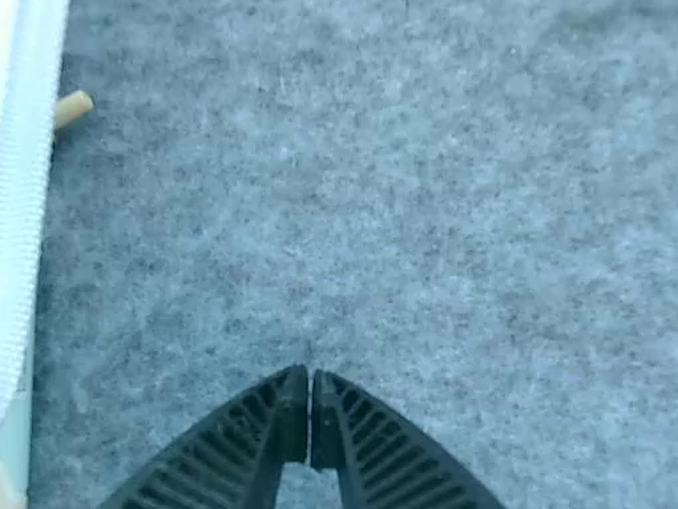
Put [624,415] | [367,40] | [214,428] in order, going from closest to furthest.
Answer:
1. [214,428]
2. [624,415]
3. [367,40]

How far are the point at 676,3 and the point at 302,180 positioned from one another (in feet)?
0.322

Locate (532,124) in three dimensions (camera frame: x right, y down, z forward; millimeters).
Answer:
(46, -31, 142)

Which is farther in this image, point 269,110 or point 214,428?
point 269,110

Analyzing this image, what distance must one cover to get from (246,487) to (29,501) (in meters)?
0.086

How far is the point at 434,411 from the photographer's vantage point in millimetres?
134

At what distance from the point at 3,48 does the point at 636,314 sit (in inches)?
5.48

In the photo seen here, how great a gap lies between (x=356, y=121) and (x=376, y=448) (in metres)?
0.083

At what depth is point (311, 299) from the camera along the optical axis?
0.469 ft

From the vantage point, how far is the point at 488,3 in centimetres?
15.0

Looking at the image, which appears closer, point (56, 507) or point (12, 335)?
point (12, 335)

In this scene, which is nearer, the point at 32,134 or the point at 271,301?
the point at 32,134

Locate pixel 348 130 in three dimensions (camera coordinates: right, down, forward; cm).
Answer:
(0.2, -3.1, 14.9)

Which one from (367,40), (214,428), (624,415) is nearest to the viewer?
(214,428)

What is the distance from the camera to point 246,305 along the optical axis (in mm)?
145

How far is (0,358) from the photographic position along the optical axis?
4.50 inches

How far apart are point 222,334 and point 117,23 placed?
9.1 centimetres

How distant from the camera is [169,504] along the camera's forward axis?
86 mm

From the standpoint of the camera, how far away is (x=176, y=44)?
162 mm

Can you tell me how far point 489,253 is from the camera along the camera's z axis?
0.454 ft

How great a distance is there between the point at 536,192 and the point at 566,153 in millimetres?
12

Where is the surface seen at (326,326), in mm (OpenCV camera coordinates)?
(-3, 17, 141)

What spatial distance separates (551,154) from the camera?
0.460 feet
